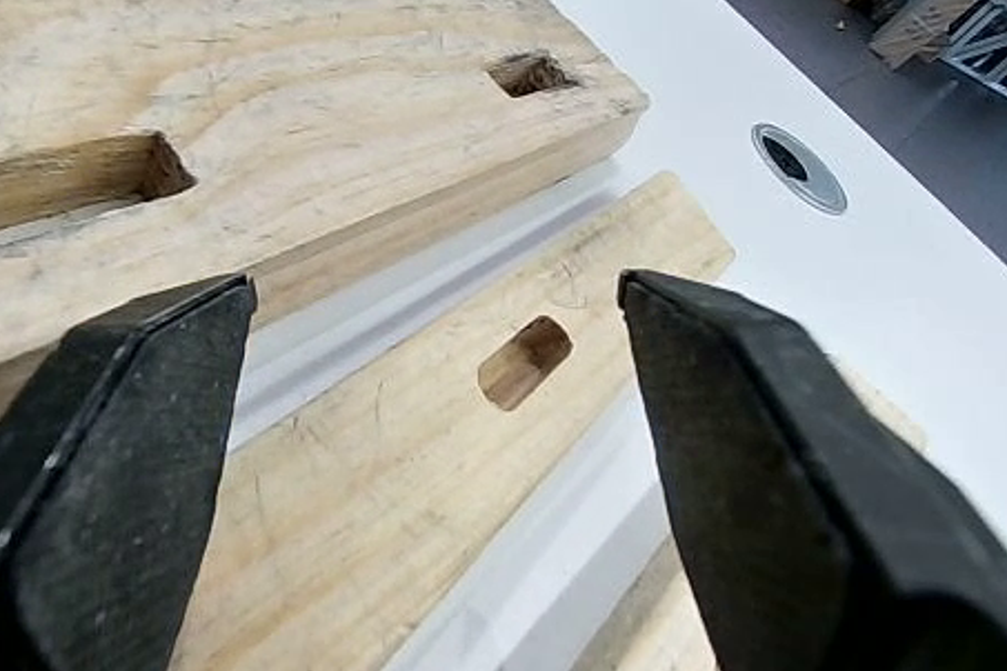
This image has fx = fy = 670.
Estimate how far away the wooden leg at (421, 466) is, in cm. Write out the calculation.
Physical size ≈ 3.6 cm
Opposite edges: (332, 390), (496, 531)
Size in pixels = √((496 - 332)² + (531 - 390)²) = 216 px
Distance = focal length · physical size / size in pixels = 670 · 3.6 / 216 = 11.2 cm
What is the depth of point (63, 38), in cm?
12.1
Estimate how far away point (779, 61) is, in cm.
41.8
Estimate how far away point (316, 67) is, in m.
0.15
